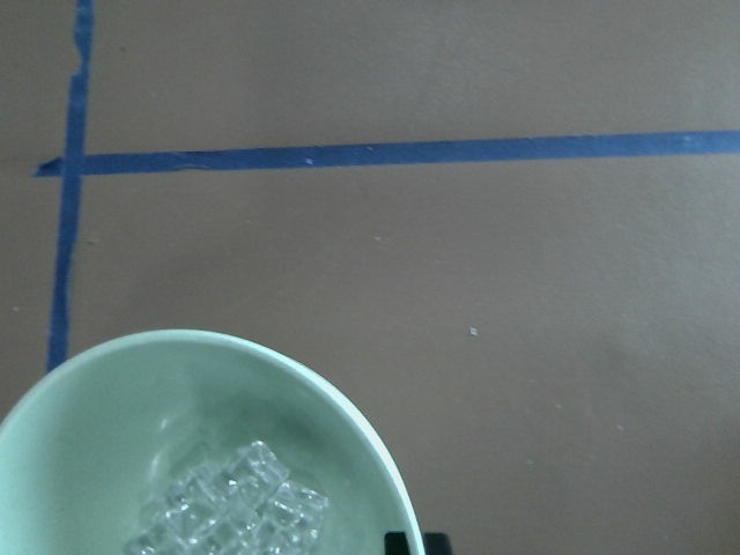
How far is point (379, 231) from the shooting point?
0.782 ft

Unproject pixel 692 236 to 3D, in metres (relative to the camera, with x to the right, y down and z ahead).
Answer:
(0.137, -0.017, 0.228)

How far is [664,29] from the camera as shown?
0.238 meters

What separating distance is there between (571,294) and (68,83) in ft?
0.836

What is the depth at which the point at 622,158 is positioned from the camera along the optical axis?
23.4 cm

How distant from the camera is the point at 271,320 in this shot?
238 millimetres

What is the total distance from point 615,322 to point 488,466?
0.081m

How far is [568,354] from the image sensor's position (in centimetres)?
22.7

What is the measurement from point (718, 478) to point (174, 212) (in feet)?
0.852

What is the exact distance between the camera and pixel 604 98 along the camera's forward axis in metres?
0.237

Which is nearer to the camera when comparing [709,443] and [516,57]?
[709,443]

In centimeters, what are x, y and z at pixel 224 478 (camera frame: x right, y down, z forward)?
(-5.4, 7.4, 19.5)

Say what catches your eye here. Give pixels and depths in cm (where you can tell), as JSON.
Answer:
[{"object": "ice", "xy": [231, 509]}, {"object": "bowl", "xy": [104, 405], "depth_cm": 18.2}]

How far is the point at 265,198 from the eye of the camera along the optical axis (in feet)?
0.801

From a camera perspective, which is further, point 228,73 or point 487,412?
point 228,73

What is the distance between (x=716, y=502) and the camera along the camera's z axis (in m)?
0.216

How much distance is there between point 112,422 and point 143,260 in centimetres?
8.6
